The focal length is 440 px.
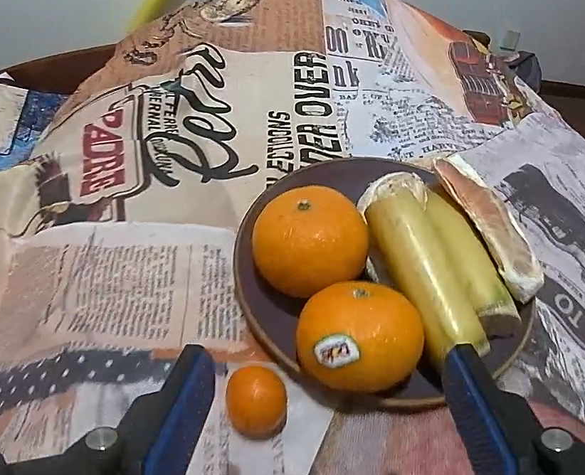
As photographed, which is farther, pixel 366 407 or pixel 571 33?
pixel 571 33

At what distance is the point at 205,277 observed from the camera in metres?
0.27

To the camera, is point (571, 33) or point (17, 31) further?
point (571, 33)

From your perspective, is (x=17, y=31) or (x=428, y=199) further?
(x=17, y=31)

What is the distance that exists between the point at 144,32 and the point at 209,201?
51.8 centimetres

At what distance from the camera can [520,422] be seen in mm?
75

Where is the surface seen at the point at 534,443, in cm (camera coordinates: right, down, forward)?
(4.6, 4.0, 6.9)

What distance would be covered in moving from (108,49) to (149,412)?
87.7cm

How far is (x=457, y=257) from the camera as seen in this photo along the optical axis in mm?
249

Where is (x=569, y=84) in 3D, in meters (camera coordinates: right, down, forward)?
(1.370, -0.778, 1.778)

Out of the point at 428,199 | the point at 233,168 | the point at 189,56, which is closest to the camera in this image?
the point at 428,199

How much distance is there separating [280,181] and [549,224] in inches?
8.59

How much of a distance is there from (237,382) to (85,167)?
0.24 m

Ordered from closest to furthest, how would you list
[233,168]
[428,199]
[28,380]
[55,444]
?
[55,444] < [28,380] < [428,199] < [233,168]

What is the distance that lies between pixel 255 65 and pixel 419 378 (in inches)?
16.44

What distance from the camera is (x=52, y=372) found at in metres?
0.20

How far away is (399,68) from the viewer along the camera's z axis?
537mm

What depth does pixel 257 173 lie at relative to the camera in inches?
13.47

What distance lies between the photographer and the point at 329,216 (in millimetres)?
231

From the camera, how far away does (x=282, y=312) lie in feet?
0.80

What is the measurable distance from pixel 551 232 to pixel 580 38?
6.372 ft

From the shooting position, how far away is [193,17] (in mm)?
590

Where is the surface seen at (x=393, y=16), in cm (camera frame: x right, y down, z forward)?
(15.2, -34.6, 61.0)
